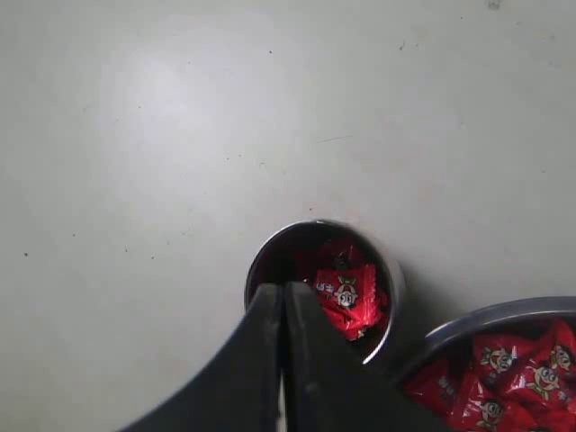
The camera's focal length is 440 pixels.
the cup near (387, 271) range from camera:
180 millimeters.
estimated depth of the spot at (97, 66):
341 millimeters.
the spot at (306, 144)/the spot at (166, 31) farther from lens:
The spot at (166, 31).
farther one between the spot at (76, 357) and the spot at (56, 42):
The spot at (56, 42).
the spot at (39, 62)-the spot at (472, 143) closer to camera:
The spot at (472, 143).
the cup near (387, 271) → the spot at (472, 143) length:
119 millimeters.
